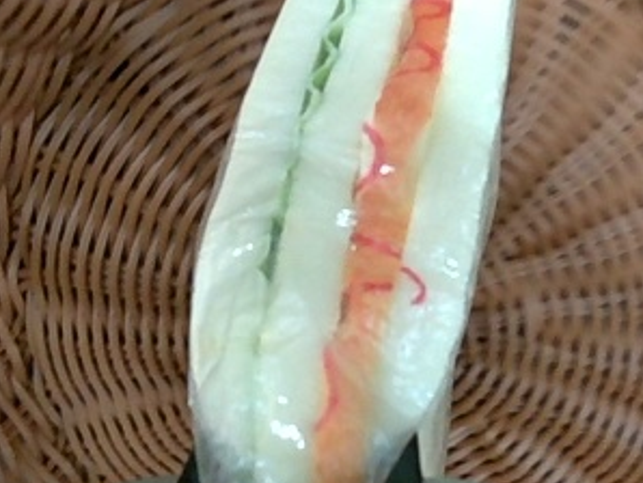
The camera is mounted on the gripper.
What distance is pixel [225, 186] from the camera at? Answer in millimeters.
160 millimeters

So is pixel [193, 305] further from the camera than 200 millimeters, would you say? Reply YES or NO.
NO

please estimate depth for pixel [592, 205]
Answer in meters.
0.223 meters

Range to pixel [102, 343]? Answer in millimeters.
253 millimeters

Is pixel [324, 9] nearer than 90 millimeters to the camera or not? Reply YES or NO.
NO

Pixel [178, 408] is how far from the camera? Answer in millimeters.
256 millimeters

